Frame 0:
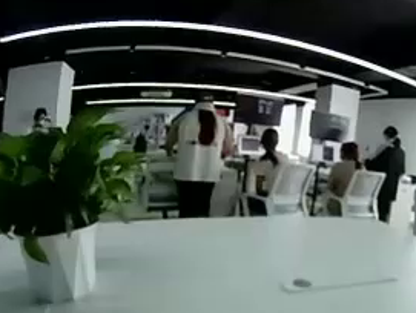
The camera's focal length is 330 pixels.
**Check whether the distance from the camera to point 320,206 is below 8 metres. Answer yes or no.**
Yes

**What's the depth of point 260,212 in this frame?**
About 2.78 metres

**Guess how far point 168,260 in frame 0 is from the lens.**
About 0.71 metres

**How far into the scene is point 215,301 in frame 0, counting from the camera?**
About 0.52 metres

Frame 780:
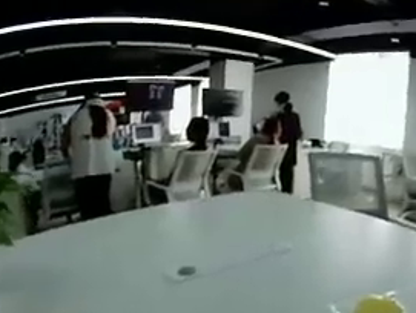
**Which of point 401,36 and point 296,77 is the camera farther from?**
Point 296,77

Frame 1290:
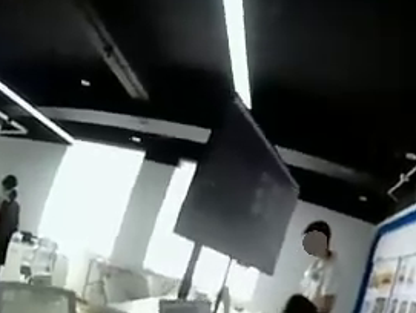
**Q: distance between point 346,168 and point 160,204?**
About 2.66 metres

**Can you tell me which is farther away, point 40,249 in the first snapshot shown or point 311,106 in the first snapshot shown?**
Point 311,106 in the first snapshot shown

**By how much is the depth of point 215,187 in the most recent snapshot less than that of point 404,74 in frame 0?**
3.80 metres

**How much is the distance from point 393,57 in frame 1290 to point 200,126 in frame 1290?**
About 2.35 metres

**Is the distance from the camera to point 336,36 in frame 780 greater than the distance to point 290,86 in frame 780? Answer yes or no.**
No

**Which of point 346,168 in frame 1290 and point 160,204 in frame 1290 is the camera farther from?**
Point 160,204 in frame 1290

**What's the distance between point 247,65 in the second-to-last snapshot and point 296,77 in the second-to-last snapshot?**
About 1.01 metres

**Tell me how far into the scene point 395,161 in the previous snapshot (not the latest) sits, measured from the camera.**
About 4.04 metres

